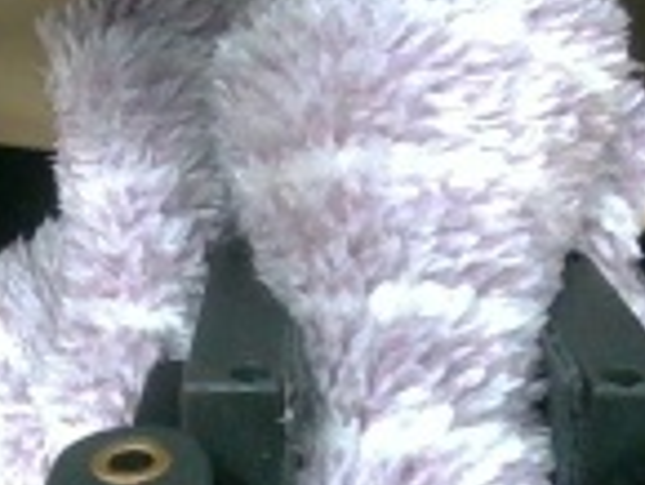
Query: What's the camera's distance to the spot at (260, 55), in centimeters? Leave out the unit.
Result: 10.2
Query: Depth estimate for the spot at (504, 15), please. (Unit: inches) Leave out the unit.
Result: 4.1
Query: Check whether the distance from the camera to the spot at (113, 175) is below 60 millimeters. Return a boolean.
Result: false
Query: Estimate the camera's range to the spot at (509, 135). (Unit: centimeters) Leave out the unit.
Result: 9.5
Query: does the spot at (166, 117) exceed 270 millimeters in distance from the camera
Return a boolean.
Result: false
